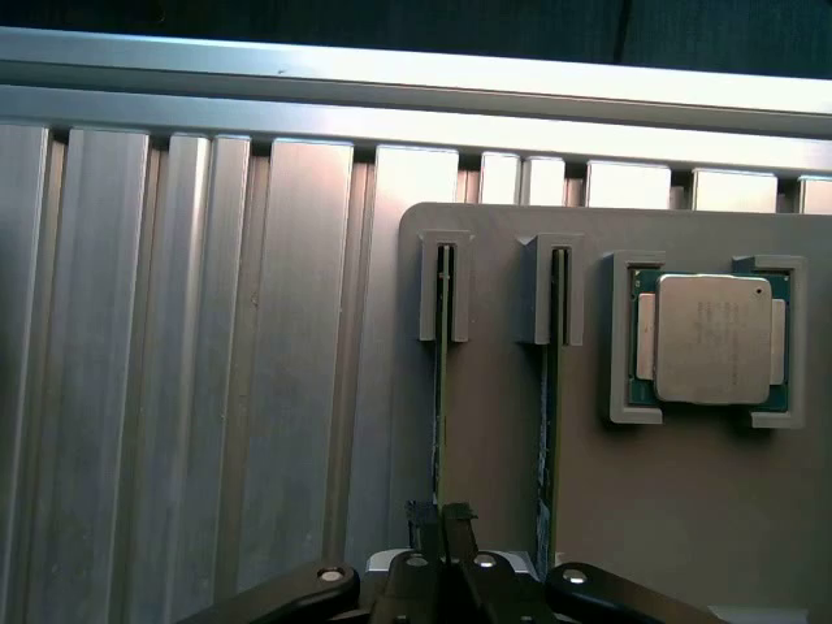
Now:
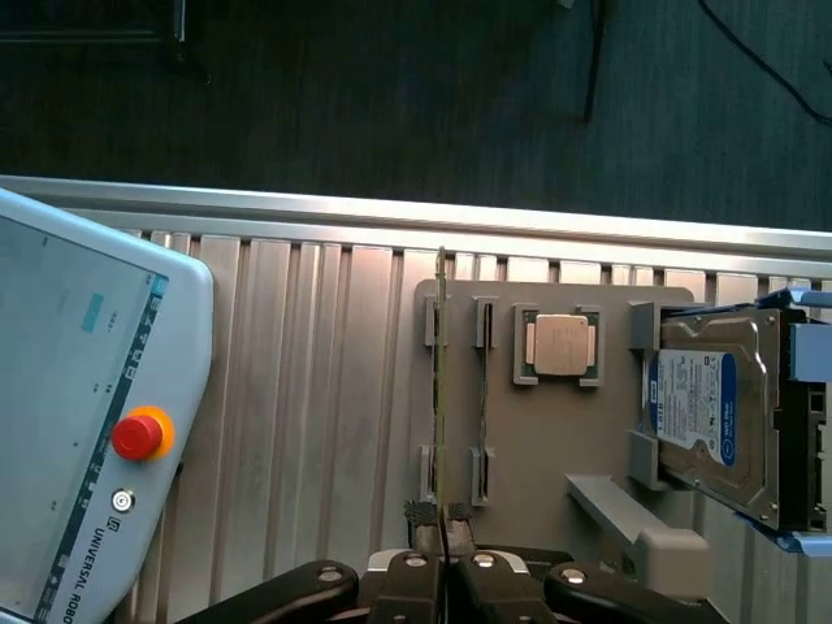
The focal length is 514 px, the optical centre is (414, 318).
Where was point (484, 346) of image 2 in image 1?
[551, 342]
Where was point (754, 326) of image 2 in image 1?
out of view
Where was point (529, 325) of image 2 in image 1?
[644, 297]
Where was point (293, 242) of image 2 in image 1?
[154, 133]
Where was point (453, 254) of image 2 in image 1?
[476, 154]
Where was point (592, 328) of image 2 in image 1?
[779, 303]
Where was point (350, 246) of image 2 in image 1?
[268, 139]
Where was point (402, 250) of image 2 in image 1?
[373, 146]
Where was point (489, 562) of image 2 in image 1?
on the gripper
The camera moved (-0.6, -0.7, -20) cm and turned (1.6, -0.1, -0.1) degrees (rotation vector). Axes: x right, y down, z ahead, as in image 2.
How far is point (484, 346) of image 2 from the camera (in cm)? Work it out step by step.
Same point in image 1: (551, 342)
Lens distortion: small
Without the rotation = (551, 342) rotated by (-1.6, 0.1, 0.1) degrees = (552, 357)
Parallax in x = 552 - 484 = 68 px
Pixels from centre = 552 - 414 = 138 px
Depth = (focal length * move right - pixels from centre * move ahead) / parallax = (514 * (-0.6) - 138 * (-20)) / 68 = (-308.4 - (-2760)) / 68 = 2451.6 / 68 = 36.1 cm
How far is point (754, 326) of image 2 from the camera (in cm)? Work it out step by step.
Same point in image 1: out of view, so can't triangulate
Depth ~ 24.7 cm
